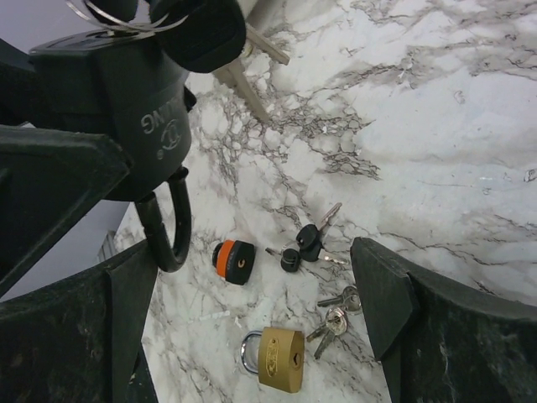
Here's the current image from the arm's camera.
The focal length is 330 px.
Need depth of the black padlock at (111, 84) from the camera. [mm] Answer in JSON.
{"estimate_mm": 88}
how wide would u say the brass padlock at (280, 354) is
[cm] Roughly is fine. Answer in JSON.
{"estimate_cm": 5}
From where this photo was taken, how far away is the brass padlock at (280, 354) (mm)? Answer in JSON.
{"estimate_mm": 274}
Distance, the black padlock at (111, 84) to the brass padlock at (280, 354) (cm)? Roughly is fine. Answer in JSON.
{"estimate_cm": 25}
